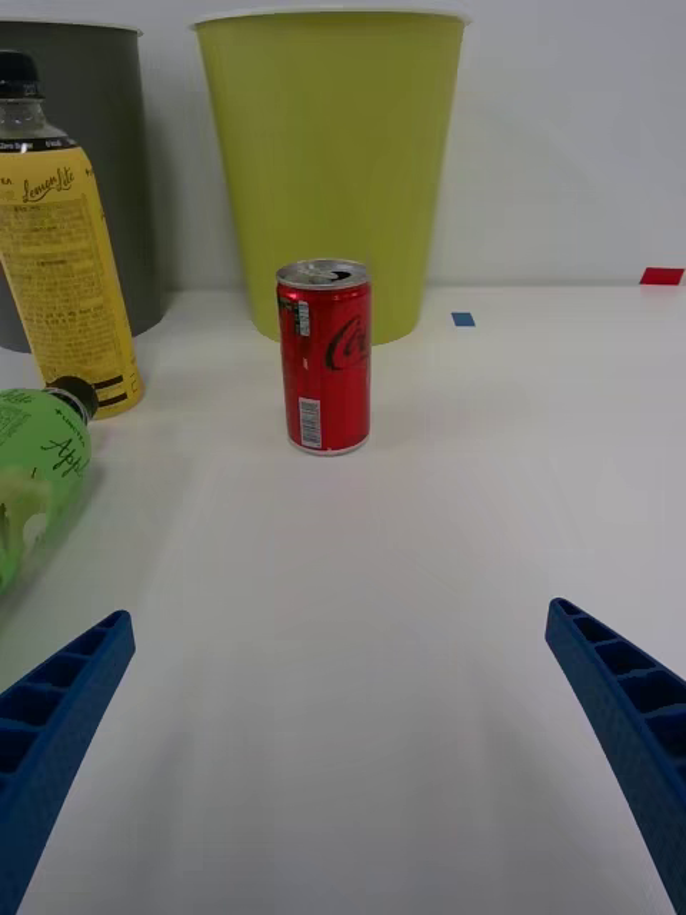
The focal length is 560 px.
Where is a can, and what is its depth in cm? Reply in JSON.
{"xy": [326, 355], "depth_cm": 30.1}
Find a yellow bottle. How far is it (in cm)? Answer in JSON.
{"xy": [65, 258], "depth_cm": 32.6}
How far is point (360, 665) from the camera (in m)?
0.222
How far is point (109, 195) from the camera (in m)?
0.439
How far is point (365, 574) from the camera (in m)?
0.263
